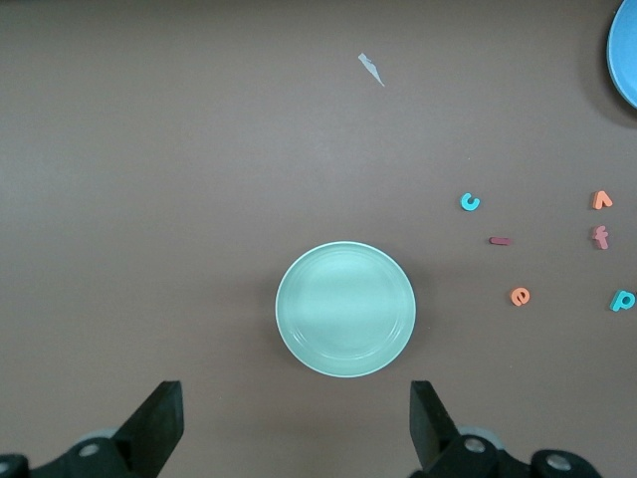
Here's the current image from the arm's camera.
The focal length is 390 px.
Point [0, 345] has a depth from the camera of 59.9 cm.
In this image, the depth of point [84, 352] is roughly 59.3 cm.
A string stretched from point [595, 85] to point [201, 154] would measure 55.0 cm.
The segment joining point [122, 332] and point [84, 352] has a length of 7.3 cm.
